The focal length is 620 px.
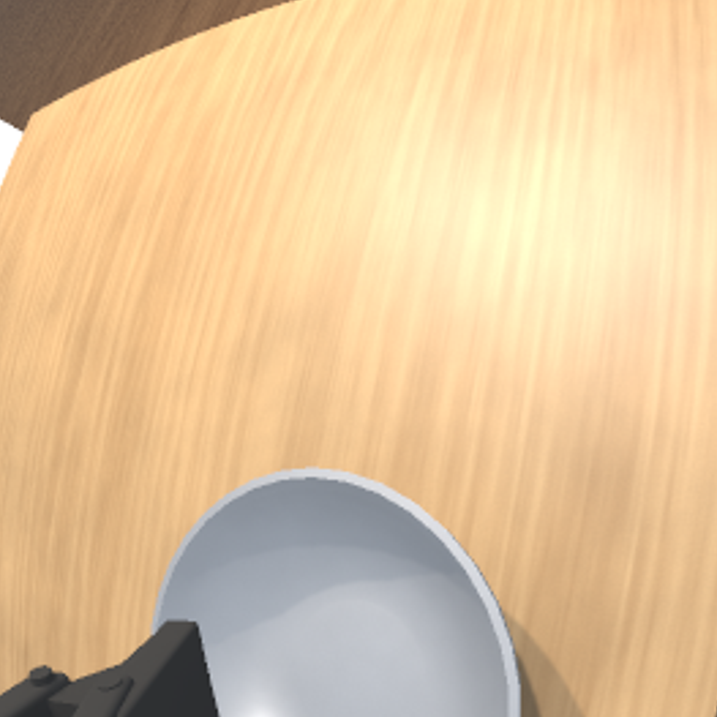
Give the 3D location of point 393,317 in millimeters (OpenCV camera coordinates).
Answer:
(13, -16, 238)

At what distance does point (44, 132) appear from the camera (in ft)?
1.560

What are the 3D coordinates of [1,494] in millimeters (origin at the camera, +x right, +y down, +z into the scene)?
(-236, 74, 353)

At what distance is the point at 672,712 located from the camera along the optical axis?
0.482 feet

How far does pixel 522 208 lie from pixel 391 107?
9.1 cm

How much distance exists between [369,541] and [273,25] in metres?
0.313

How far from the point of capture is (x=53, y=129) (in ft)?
1.532

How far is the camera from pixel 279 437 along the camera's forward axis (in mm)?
248

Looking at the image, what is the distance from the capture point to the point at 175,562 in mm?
207

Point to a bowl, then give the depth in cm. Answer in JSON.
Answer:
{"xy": [344, 680], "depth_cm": 19.9}

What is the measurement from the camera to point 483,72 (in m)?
0.258

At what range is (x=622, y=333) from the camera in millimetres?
193

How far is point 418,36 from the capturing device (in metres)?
0.285
